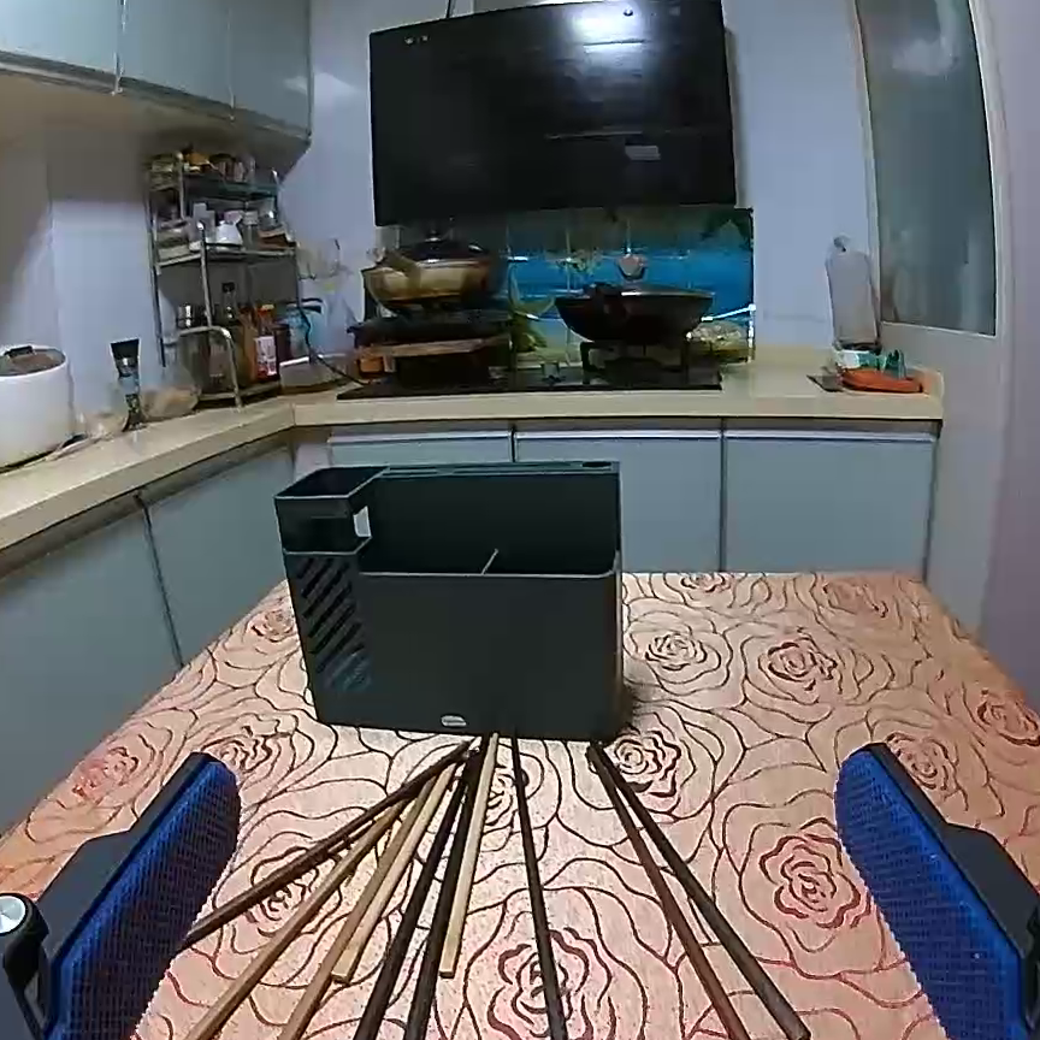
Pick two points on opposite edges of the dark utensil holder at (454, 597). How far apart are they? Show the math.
True size ≈ 16.9 cm
Edge pixels: (447, 467), (453, 731)
Size in the image = sqrt((453 - 447)^2 + (731 - 467)^2) = 264 px
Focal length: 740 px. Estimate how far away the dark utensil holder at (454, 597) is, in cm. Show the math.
Distance from the camera = focal length * true size / size in the image = 740 * 16.9 / 264 = 47.4 cm
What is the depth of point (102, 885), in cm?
7.4
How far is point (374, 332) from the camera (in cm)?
142.8
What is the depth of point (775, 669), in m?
0.53
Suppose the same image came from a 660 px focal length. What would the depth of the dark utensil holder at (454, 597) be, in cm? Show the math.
Distance from the camera = focal length * true size / size in the image = 660 * 16.9 / 264 = 42.2 cm
